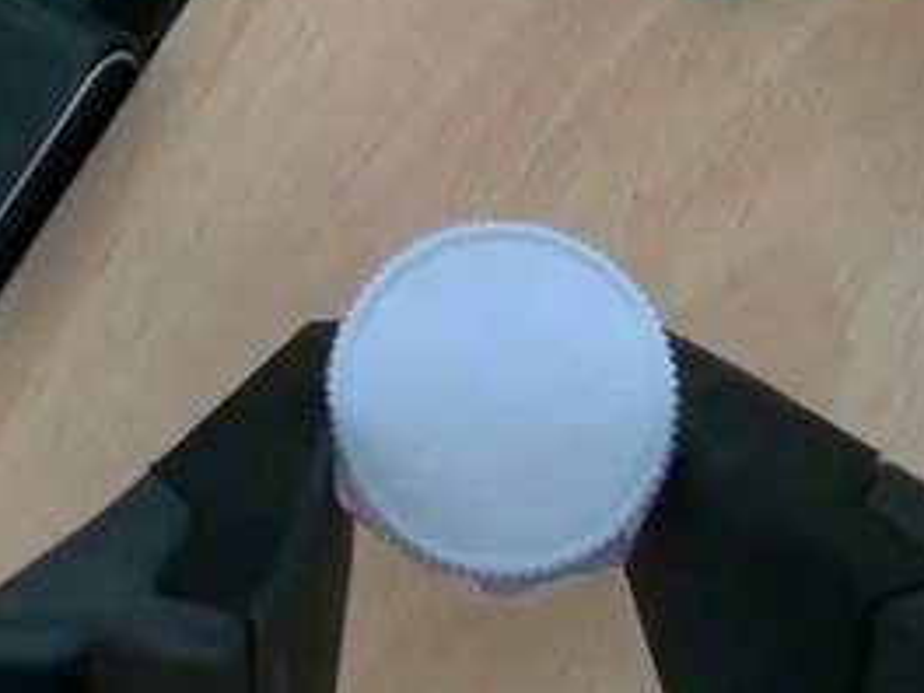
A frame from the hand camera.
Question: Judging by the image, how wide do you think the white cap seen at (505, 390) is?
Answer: 26 mm

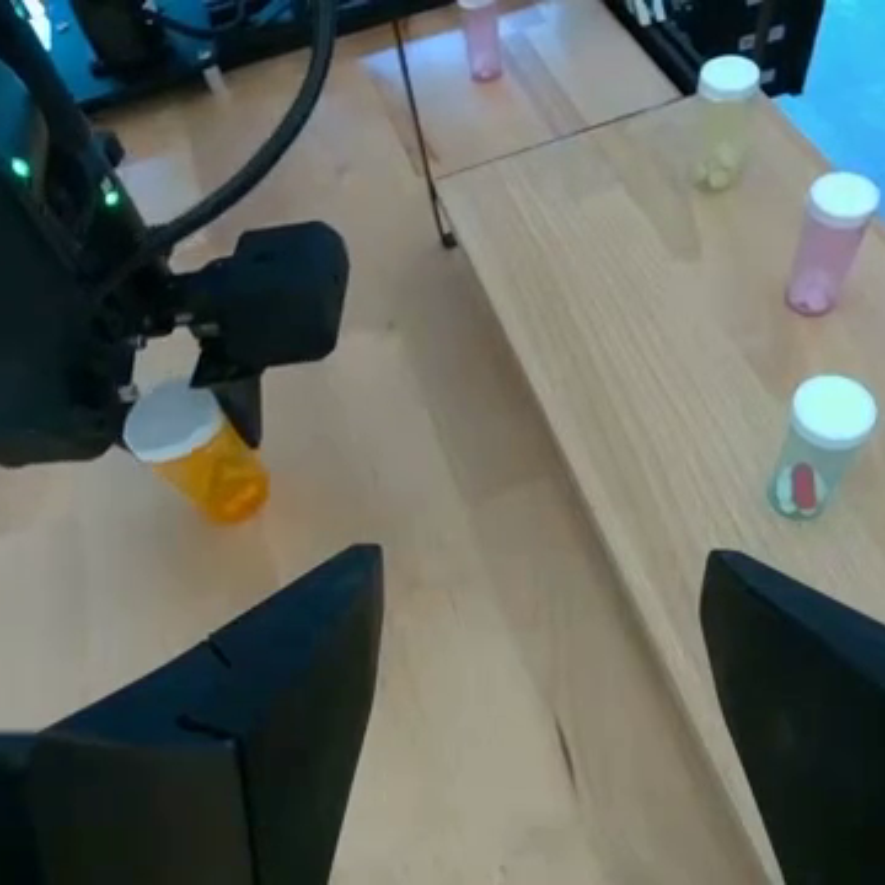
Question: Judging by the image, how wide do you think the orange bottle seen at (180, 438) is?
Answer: 38 mm

